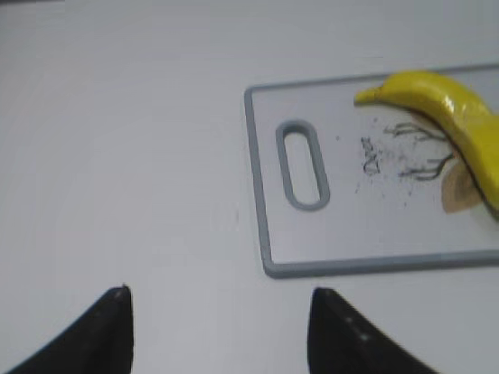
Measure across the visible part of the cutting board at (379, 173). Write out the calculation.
True span ≈ 17.9 cm
Edges: (253, 181), (450, 169)
Apparent span = √((450 - 253)² + (181 - 169)²) = 197 px
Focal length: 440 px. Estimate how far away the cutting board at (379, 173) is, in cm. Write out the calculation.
Depth = focal length · true span / apparent span = 440 · 17.9 / 197 = 40.0 cm
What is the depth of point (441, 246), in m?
0.366
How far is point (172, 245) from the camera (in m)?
0.394
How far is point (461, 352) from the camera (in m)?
0.323
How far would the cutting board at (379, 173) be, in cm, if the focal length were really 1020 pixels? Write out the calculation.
Depth = focal length · true span / apparent span = 1020 · 17.9 / 197 = 92.7 cm
